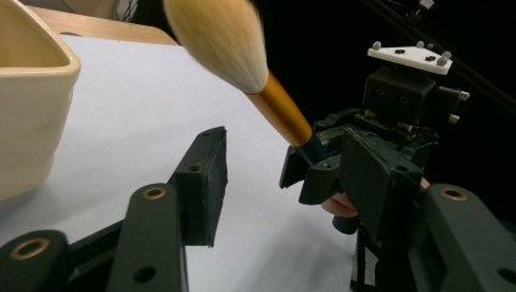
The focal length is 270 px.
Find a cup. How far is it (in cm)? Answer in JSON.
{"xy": [38, 124], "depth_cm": 15.2}
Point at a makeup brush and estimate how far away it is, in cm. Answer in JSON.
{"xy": [216, 26], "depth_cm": 6.8}
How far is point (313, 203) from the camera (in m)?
0.140
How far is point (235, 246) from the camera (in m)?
0.267
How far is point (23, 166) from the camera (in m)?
0.165
